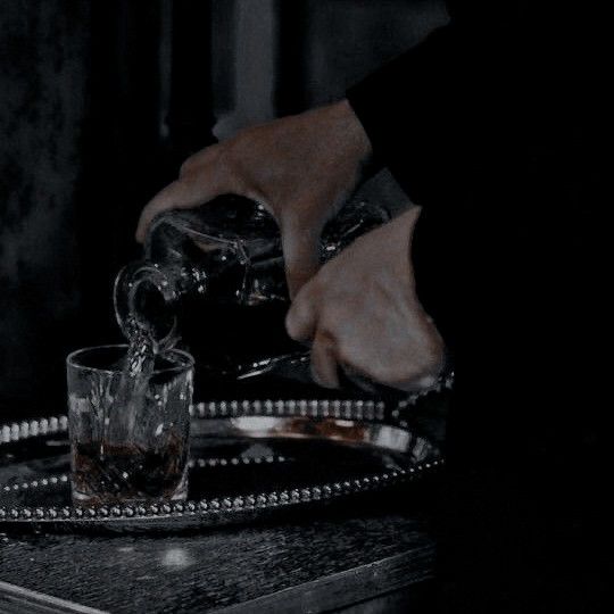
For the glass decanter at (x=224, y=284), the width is 0.11 meters.
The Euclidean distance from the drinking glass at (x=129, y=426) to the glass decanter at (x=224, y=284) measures 0.11 meters.
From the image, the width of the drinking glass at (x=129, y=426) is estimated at 0.08 meters.
